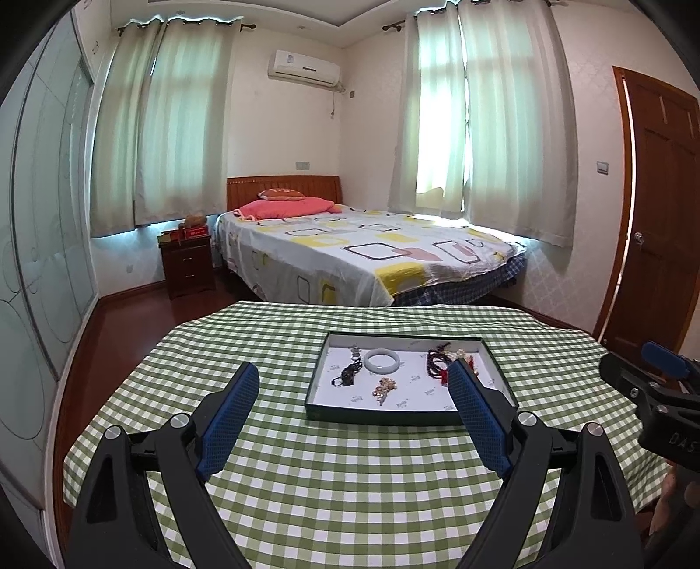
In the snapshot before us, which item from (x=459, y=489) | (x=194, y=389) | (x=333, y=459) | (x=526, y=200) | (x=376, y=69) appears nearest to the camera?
(x=459, y=489)

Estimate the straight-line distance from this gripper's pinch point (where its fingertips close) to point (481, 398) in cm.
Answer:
6.6

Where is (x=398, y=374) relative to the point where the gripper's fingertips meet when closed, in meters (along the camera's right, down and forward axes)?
(0.082, 0.114, 0.343)

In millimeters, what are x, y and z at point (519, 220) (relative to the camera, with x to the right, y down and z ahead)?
(1131, -497, 1536)

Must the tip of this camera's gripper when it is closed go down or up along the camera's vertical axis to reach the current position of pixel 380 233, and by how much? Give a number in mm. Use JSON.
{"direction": "up", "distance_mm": 368}

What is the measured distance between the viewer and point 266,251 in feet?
4.50

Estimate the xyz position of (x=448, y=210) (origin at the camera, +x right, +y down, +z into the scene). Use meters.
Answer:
(0.751, -0.656, 1.970)

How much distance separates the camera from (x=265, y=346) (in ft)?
1.78

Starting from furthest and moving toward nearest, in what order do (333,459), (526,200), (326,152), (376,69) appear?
(326,152), (376,69), (526,200), (333,459)

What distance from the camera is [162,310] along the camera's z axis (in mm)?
1699

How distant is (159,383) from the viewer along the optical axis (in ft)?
1.28

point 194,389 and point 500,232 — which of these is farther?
point 500,232

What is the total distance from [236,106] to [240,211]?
1146 millimetres

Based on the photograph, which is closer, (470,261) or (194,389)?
(194,389)

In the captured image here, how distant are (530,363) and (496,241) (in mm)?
1335

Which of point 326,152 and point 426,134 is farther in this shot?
point 326,152

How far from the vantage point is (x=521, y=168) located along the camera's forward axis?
142.1cm

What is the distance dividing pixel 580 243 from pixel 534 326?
4.085 ft

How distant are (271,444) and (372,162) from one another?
2.79 m

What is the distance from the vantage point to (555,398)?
0.37 m

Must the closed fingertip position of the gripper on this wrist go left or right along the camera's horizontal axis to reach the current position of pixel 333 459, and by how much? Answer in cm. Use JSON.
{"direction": "left", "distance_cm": 2.6}

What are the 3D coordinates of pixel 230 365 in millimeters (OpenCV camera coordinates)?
(-241, 142, 472)

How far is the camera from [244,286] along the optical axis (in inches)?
85.51

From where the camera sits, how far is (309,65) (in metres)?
2.14

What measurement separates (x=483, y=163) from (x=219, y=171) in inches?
87.21

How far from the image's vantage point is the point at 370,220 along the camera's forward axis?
78.91 inches

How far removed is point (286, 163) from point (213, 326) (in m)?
2.52
